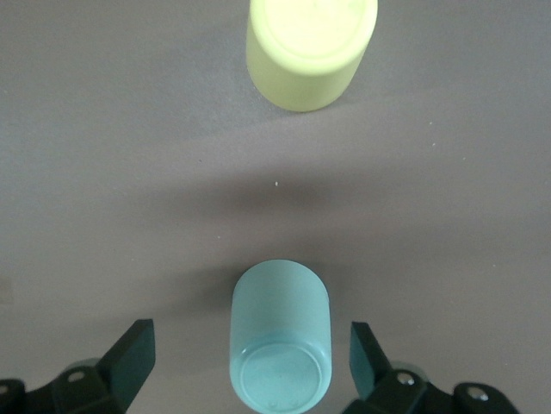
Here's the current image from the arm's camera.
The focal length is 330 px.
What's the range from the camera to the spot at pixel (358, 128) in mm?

233 mm

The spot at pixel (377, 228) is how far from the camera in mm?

246 mm

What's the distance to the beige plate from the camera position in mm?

not in frame

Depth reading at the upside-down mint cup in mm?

177 mm

